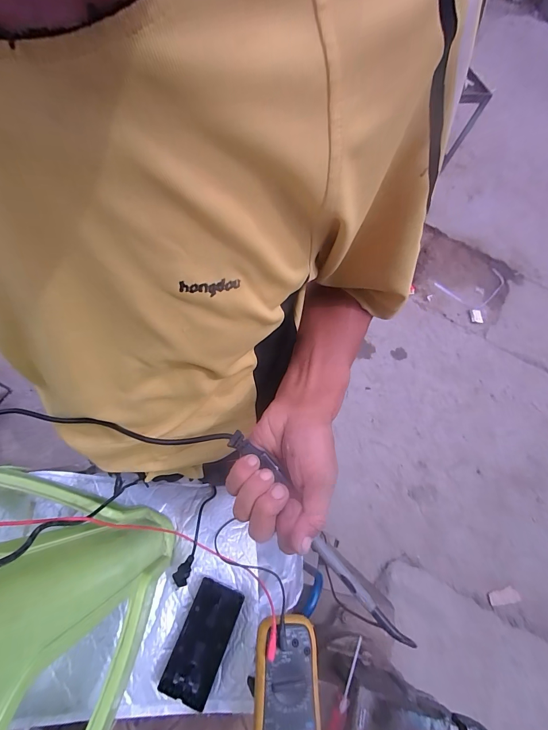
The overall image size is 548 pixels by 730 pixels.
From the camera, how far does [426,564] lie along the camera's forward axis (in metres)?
1.231

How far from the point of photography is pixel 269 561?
1.908ft

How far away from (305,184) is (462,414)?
1.659 meters

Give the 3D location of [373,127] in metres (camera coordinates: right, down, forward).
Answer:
(0.054, -0.130, 0.192)

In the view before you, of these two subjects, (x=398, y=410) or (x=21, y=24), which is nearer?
(x=21, y=24)

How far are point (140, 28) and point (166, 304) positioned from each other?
13.1cm

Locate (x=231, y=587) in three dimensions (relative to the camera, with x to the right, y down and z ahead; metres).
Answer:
(-0.076, 0.392, 0.546)

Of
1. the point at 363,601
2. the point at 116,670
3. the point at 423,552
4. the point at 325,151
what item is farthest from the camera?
the point at 423,552

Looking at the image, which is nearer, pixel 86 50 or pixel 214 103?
pixel 86 50

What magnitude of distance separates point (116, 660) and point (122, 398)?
0.355 m

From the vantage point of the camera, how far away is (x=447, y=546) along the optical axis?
50.28 inches

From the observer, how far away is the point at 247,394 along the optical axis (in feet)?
1.277

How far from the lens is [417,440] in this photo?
4.853ft

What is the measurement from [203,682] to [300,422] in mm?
499

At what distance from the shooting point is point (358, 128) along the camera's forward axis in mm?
186

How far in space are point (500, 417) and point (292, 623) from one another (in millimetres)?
1537

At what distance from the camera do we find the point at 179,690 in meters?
0.462

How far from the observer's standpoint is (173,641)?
0.503 metres

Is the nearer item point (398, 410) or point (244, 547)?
point (244, 547)

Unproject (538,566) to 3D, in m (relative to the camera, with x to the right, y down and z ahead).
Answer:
(1.049, 0.807, 1.282)

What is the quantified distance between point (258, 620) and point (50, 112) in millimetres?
659

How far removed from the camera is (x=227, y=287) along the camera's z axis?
0.231m

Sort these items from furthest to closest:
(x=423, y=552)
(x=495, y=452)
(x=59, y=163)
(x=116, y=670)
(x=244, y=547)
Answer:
(x=495, y=452)
(x=423, y=552)
(x=244, y=547)
(x=116, y=670)
(x=59, y=163)
